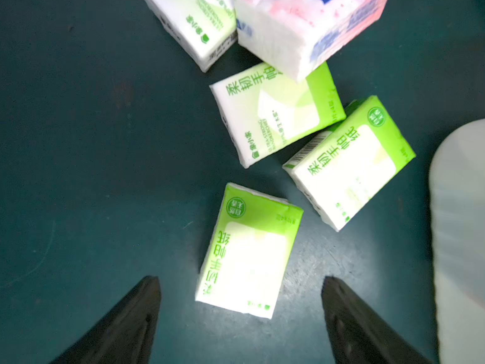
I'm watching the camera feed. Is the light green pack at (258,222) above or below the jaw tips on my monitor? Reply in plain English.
In the frame, the light green pack at (258,222) is above the jaw tips.

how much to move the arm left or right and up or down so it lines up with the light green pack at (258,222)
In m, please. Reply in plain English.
0.01m to the right and 0.00m up, then it's aligned.

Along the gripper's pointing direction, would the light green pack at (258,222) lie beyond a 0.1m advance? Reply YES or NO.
NO

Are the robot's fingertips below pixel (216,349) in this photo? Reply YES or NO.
NO.

